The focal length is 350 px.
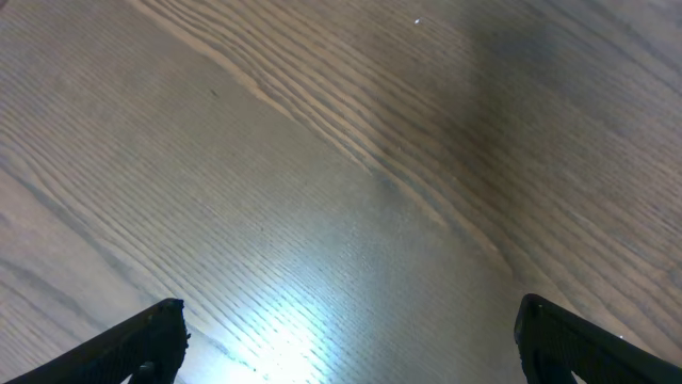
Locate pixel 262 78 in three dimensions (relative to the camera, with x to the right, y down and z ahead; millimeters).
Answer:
(-69, -98, 295)

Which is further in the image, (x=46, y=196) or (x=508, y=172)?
(x=46, y=196)

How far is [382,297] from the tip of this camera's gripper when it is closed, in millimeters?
192

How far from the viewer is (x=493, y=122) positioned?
0.282 meters

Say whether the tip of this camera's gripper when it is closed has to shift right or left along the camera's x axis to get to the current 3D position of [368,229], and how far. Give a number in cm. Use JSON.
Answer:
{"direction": "right", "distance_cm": 2.1}

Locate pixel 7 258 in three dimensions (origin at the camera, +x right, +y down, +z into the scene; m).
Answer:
(-0.291, 0.057, 0.298)

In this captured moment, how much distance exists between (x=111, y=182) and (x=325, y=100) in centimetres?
19.8

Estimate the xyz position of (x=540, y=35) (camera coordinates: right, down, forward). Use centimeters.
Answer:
(16.4, -13.0, 28.4)

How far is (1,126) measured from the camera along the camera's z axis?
0.305m

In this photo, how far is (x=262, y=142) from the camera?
0.955 ft

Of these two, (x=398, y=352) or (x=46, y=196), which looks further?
(x=46, y=196)

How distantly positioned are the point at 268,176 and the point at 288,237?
0.053m

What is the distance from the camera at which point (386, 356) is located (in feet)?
0.901

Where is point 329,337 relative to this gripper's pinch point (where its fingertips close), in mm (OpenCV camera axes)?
(-10, 83, 183)

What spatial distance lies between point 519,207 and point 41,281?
0.408 metres

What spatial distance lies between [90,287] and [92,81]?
0.589 feet

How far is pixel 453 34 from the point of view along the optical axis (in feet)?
0.946

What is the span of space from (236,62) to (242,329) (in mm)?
224

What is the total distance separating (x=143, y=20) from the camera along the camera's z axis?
304mm

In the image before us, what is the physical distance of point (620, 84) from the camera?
27.8 cm

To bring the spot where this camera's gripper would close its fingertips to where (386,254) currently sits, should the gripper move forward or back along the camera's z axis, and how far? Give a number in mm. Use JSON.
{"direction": "forward", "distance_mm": 184}

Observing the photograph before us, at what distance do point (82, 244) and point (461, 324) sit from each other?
12.79 inches

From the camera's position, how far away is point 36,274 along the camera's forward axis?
296 millimetres

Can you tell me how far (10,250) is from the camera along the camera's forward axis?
29.8cm
